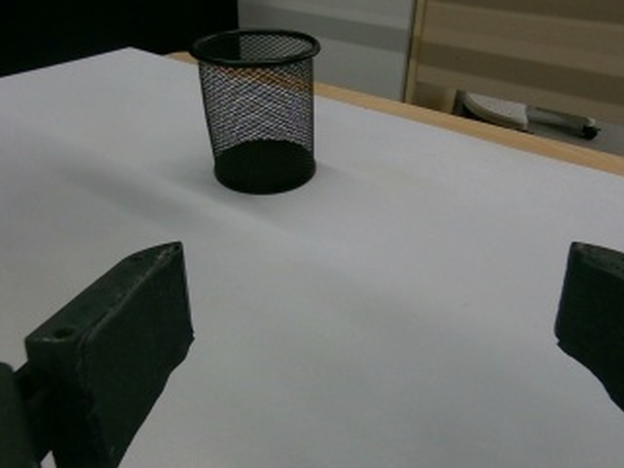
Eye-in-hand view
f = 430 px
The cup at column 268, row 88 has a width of 8 cm.
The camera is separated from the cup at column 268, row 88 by 28 cm.
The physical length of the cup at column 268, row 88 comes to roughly 13 cm.
